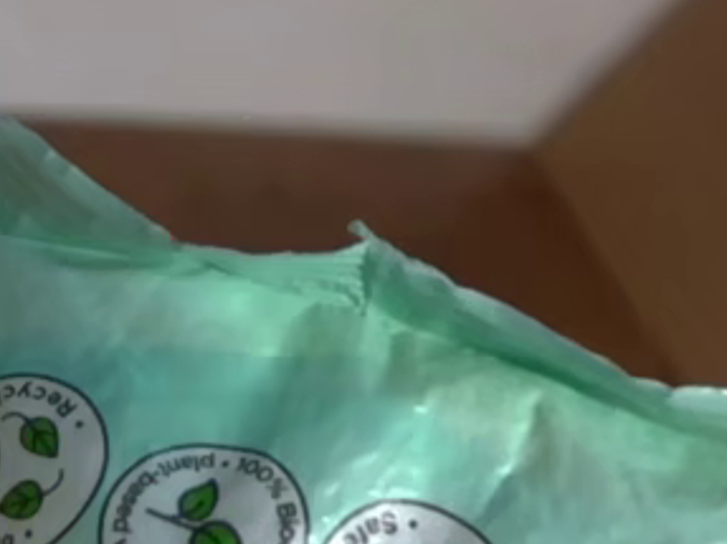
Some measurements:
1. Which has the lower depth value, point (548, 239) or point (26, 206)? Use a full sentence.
When point (548, 239) and point (26, 206) are compared by distance to the camera, the closer is point (26, 206).
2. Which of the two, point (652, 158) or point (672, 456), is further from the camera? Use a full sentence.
Out of point (652, 158) and point (672, 456), the one further from the camera is point (652, 158).
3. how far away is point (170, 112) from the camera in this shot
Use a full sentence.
Seen from the camera, point (170, 112) lies at a depth of 68.6 centimetres.
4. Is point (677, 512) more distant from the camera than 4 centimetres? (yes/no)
yes
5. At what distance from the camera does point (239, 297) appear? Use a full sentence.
The depth of point (239, 297) is 8.5 centimetres.
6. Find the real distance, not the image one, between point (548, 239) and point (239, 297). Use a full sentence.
The distance separating point (548, 239) and point (239, 297) is roughly 88.5 centimetres.
